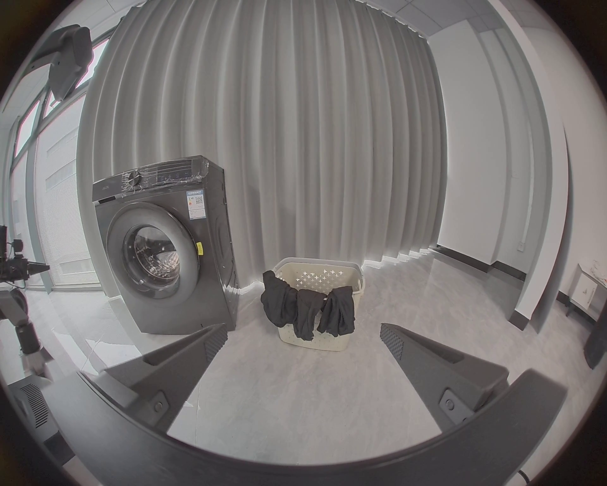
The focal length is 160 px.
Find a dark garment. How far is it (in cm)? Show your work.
Location: (338, 313)
Edges: (322, 311), (354, 311)
Size in pixels = 354 - 322 = 32 px
Real size ~ 10.6 cm
Distance from the camera = focal length * real size / size in pixels = 160 * 10.6 / 32 = 53.0 cm
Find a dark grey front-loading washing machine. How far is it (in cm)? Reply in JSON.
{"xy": [163, 221], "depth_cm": 49.9}
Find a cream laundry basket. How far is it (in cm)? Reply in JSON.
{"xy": [321, 276], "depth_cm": 81.1}
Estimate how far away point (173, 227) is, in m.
0.515
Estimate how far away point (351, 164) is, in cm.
111.1
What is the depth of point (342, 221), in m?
1.232
